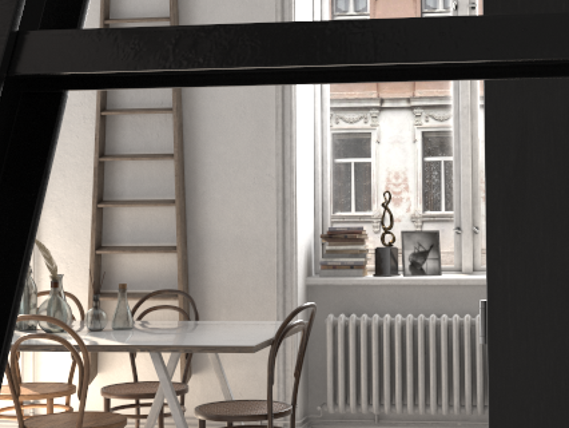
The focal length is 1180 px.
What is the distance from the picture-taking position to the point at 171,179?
6.68 metres

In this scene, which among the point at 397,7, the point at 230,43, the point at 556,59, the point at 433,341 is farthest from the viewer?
the point at 397,7

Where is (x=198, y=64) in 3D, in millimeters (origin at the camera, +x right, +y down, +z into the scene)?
(-43, -74, 591)

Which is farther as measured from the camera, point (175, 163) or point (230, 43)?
point (175, 163)

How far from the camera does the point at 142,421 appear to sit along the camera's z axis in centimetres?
671

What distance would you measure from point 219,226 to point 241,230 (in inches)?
4.9

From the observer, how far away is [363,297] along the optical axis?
671cm

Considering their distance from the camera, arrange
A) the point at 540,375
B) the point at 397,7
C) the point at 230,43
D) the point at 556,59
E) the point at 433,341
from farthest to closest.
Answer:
the point at 397,7 → the point at 433,341 → the point at 540,375 → the point at 230,43 → the point at 556,59

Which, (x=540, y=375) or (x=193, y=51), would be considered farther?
(x=540, y=375)

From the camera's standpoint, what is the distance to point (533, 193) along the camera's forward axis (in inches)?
45.5

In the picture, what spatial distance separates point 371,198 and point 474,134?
2.33ft

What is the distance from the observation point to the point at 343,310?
265 inches

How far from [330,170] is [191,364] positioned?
138cm

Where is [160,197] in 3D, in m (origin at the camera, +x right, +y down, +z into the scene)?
(-0.69, -0.10, 6.69)

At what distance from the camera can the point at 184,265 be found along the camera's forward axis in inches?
260

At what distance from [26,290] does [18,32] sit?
5.15m

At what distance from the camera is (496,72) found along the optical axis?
0.62 m

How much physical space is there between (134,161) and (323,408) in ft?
5.70

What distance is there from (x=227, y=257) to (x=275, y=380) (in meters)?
0.72

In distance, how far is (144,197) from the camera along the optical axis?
22.0 ft

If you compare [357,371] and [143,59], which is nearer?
[143,59]

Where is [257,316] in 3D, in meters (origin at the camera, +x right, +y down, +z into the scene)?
(-0.15, 0.56, 6.57)

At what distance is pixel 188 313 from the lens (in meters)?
6.63
